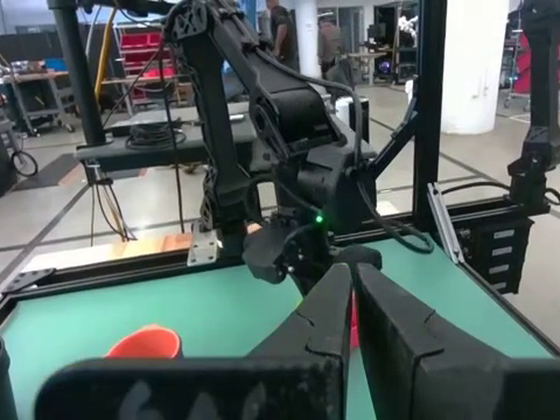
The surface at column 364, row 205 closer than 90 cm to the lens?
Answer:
Yes
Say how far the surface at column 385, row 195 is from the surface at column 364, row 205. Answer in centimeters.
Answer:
Approximately 245 cm
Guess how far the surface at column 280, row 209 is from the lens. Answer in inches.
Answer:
Approximately 17 in
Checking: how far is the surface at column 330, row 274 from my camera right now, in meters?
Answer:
Approximately 0.10 m
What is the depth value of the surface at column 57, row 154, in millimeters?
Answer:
Approximately 5223 mm
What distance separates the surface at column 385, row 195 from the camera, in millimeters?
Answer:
Approximately 2729 mm
